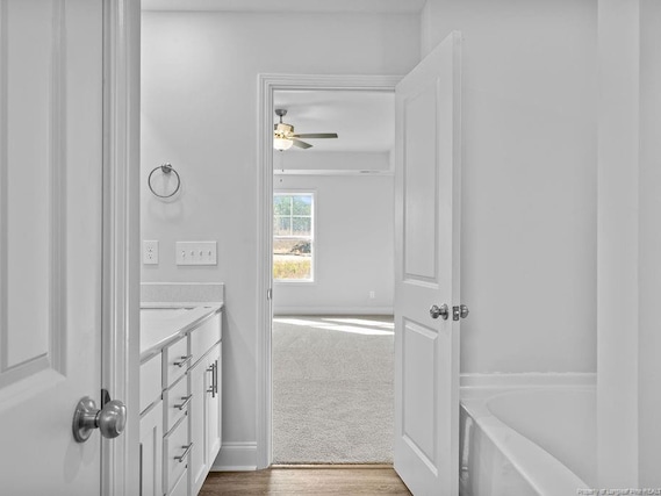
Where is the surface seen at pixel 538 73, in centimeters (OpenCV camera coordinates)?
(103, -87, 253)

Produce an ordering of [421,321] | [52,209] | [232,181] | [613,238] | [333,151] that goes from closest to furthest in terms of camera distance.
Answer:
[52,209], [613,238], [421,321], [232,181], [333,151]

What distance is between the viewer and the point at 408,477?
7.90 feet

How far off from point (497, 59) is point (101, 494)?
2.47 m

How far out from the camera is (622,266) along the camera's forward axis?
0.85m

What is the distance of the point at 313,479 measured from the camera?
253 centimetres

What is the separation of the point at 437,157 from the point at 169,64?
1.56 metres

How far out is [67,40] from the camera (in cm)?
78

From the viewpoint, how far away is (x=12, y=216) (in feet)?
2.09

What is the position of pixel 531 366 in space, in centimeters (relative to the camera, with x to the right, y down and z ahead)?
(99, 59, 252)

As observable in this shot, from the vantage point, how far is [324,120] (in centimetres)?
624

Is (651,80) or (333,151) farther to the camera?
(333,151)

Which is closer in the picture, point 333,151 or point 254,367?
point 254,367

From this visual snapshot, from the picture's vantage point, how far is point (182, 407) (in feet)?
6.25

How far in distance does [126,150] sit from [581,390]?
7.52ft

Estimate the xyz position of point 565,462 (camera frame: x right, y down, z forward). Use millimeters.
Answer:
(1029, 943, 2234)

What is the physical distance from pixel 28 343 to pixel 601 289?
93 cm

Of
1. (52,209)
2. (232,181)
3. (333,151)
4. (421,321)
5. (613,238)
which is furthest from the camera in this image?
(333,151)

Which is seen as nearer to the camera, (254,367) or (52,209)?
(52,209)

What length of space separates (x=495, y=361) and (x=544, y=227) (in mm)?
712

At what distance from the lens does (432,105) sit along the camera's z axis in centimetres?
219

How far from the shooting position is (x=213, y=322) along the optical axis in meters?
2.48

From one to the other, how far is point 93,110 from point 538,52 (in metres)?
2.32
